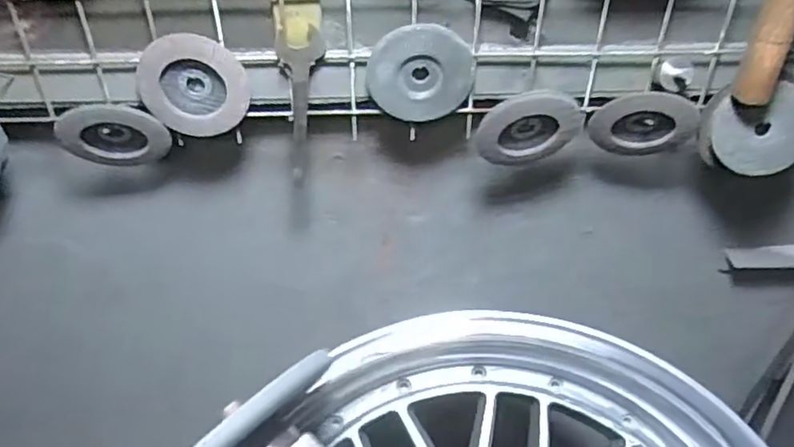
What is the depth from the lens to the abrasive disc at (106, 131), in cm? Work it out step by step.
Edges: (54, 135), (171, 135)
Physical span across the view ≈ 11.3 cm
Span in pixels = 171 - 54 = 117 px
Focal length ≈ 620 px
Depth = focal length × physical span / span in pixels = 620 × 11.3 / 117 = 59.9 cm
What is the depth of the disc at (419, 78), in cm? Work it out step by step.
Edges: (365, 72), (473, 72)
Physical span across the view ≈ 9.6 cm
Span in pixels = 473 - 365 = 108 px
Depth = focal length × physical span / span in pixels = 620 × 9.6 / 108 = 55.1 cm
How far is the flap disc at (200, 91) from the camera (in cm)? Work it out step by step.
Edges: (135, 83), (250, 83)
Physical span across the view ≈ 10.3 cm
Span in pixels = 250 - 135 = 115 px
Depth = focal length × physical span / span in pixels = 620 × 10.3 / 115 = 55.5 cm
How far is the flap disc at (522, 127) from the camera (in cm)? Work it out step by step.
Edges: (475, 147), (579, 107)
Physical span across the view ≈ 10.6 cm
Span in pixels = √((579 - 475)² + (147 - 107)²) = 111 px
Depth = focal length × physical span / span in pixels = 620 × 10.6 / 111 = 59.2 cm
